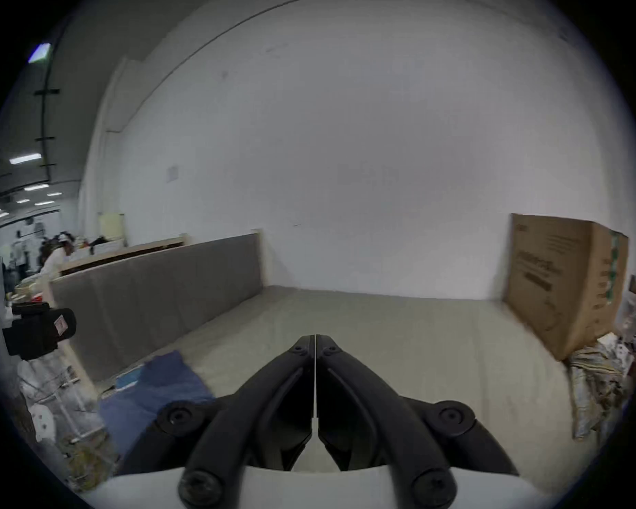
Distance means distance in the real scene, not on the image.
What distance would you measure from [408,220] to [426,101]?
0.70 meters

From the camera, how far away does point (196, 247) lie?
75.4cm

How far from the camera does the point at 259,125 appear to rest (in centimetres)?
109.8

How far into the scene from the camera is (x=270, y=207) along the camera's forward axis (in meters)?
1.19

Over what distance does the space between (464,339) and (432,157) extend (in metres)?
0.85

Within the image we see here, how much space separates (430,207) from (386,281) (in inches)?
18.19

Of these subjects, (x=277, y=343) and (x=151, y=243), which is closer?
(x=277, y=343)

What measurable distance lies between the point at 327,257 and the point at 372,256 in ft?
0.86

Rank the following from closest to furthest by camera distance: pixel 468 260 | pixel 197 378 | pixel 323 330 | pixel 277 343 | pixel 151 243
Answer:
1. pixel 197 378
2. pixel 277 343
3. pixel 323 330
4. pixel 468 260
5. pixel 151 243

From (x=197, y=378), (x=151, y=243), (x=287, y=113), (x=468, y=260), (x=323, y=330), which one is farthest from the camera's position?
(x=151, y=243)

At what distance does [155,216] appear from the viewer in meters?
1.76

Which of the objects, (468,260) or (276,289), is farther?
(276,289)

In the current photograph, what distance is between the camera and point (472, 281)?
84.3cm

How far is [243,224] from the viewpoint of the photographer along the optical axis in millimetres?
1285

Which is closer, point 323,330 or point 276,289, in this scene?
point 323,330

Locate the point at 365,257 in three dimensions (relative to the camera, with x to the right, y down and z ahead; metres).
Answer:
(0.261, 0.017, 1.042)

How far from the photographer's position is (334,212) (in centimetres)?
105.5

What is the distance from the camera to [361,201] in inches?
38.96

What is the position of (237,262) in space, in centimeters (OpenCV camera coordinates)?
(-44.0, 4.5, 100.3)

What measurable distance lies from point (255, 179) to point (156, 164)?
5.387ft

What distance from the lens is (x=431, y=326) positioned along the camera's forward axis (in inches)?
26.40

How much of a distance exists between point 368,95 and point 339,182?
0.56 meters

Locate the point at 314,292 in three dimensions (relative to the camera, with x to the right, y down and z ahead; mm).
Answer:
(-19, 223, 1123)
